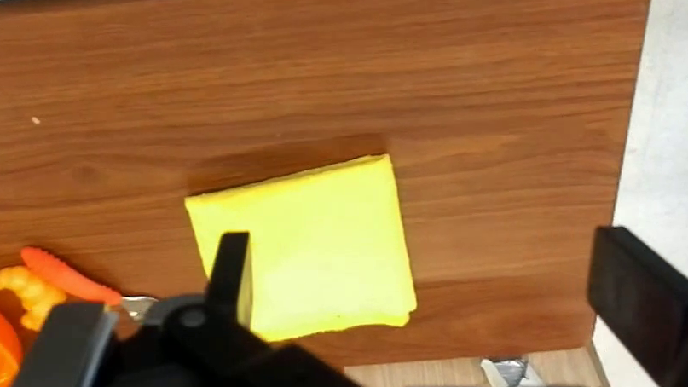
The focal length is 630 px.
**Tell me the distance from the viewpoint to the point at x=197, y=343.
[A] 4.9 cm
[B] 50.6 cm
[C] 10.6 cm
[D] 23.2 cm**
C

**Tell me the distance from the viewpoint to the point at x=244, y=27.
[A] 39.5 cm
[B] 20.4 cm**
A

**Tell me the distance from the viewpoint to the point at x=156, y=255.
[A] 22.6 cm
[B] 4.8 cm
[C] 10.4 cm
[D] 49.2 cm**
D

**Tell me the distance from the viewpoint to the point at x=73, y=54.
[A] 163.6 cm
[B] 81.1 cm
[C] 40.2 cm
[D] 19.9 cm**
C

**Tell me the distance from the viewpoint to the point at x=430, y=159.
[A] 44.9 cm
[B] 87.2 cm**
A

